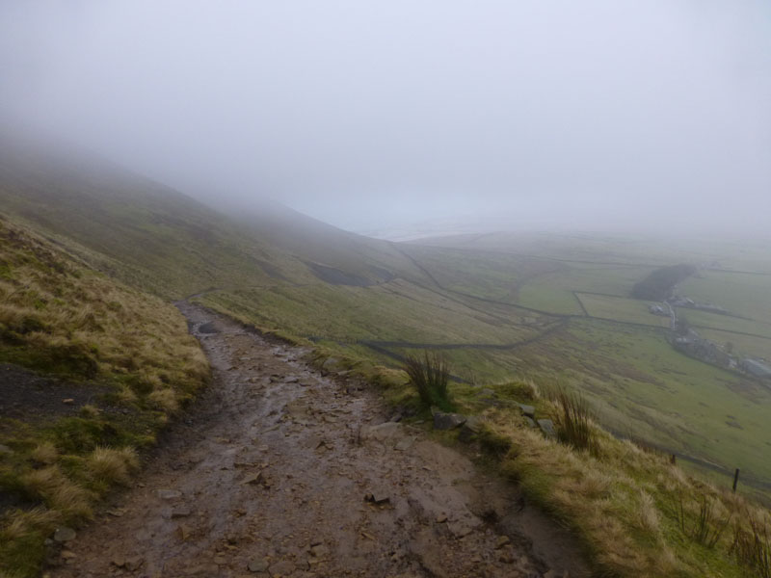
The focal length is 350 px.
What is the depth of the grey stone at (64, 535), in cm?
488.9
